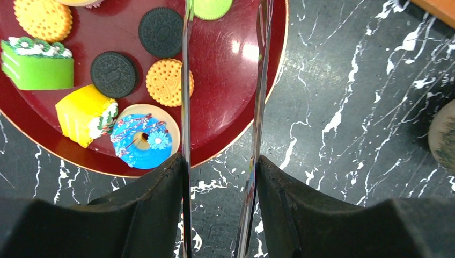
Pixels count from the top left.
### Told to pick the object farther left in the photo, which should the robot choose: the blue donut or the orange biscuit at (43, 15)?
The orange biscuit

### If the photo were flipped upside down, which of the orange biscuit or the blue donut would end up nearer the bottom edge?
The orange biscuit

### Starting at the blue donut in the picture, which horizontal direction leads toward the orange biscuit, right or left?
Left

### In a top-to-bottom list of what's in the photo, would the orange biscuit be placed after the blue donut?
No

